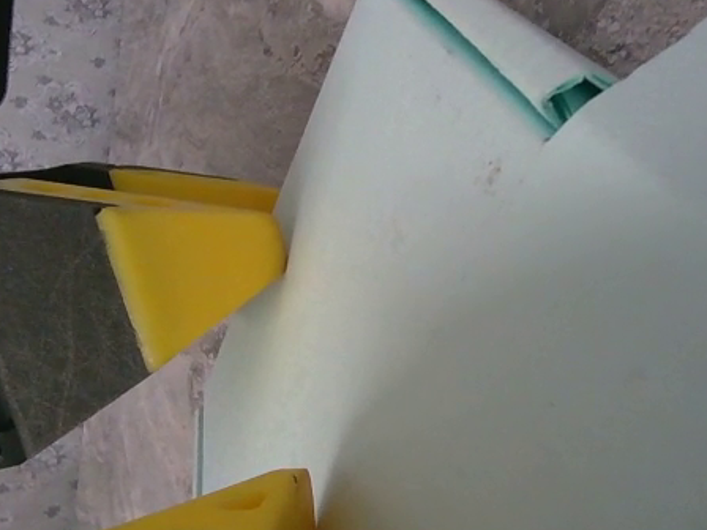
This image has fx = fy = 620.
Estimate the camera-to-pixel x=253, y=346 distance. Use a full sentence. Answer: Relative to the camera, pixel x=253, y=346 sits at a depth of 16.4 cm.
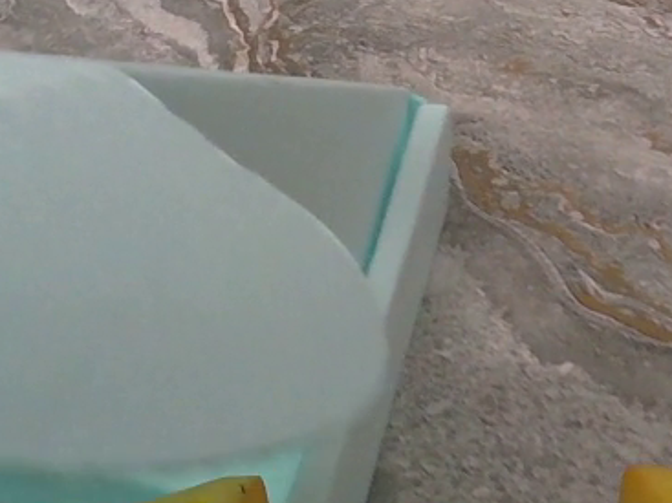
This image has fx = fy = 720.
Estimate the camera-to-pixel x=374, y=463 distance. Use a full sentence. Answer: Relative to the camera, pixel x=374, y=463 sits at a depth of 15.1 cm.
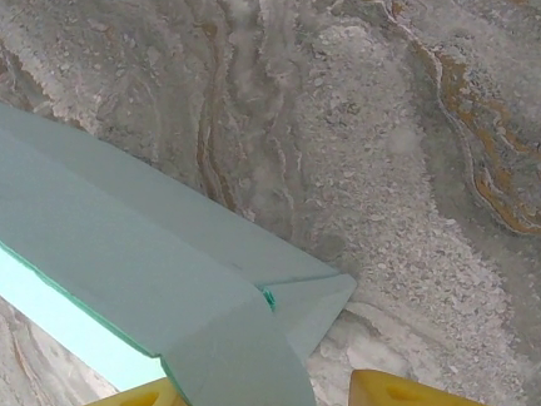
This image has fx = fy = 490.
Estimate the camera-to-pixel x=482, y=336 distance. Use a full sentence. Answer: Relative to the camera, pixel x=482, y=336 sits at a depth of 18.9 cm.
